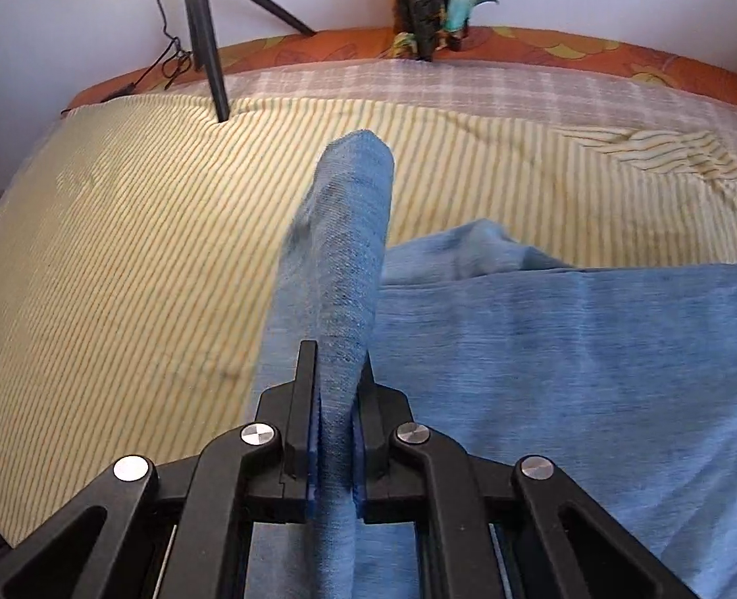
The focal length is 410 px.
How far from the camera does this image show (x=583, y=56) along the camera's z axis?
325mm

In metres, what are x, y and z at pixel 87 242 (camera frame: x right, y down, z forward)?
(-0.274, -0.049, 0.328)

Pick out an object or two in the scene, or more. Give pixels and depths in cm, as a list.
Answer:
- checked grey cover [521,93]: 30.9 cm
- yellow striped sheet [113,284]: 29.6 cm
- black tripod [206,27]: 30.4 cm
- light blue denim pants [587,355]: 16.0 cm

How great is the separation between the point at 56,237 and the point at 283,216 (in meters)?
0.284

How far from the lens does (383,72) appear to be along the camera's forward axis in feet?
1.132

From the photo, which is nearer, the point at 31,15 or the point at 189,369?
the point at 189,369

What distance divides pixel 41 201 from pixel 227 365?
15.64 inches

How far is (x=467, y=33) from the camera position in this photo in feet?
1.177

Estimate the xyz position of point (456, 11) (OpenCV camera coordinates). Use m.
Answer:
(0.085, -0.248, 0.287)

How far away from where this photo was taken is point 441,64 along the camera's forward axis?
1.111ft

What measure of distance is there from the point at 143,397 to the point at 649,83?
0.527 metres

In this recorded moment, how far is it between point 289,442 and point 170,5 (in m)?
0.513

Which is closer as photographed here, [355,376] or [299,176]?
[355,376]

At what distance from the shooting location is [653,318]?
0.525 ft

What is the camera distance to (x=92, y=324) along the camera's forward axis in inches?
11.12

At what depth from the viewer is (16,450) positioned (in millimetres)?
242

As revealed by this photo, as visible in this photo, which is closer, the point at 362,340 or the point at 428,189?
the point at 362,340

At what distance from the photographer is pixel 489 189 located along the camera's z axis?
266 mm
